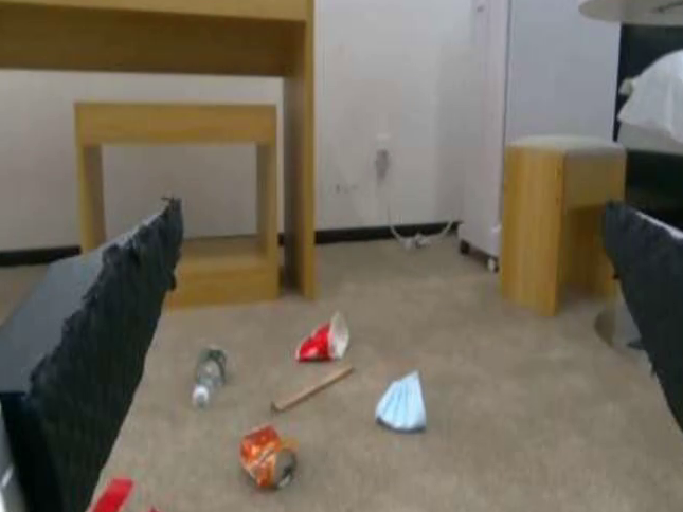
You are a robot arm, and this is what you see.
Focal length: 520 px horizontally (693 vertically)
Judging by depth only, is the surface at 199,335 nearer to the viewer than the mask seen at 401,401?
no
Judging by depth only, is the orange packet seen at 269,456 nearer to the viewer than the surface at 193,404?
yes
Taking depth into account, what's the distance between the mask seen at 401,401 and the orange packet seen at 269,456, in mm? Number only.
284
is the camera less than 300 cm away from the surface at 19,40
yes
